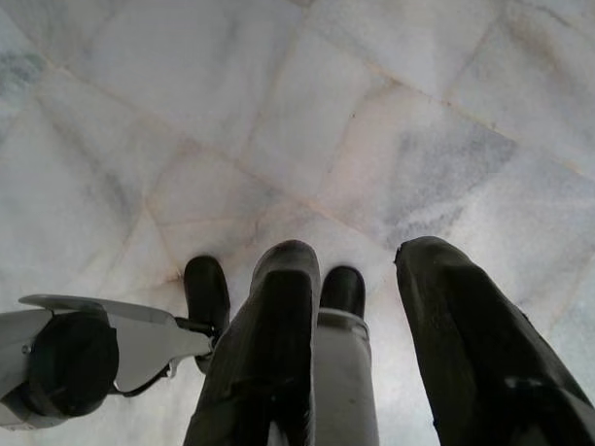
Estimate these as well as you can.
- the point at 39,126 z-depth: 27.9 in
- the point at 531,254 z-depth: 23.9 in
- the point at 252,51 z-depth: 26.1 in
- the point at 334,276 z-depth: 24.6 in
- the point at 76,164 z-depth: 27.5 in
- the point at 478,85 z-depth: 24.3 in
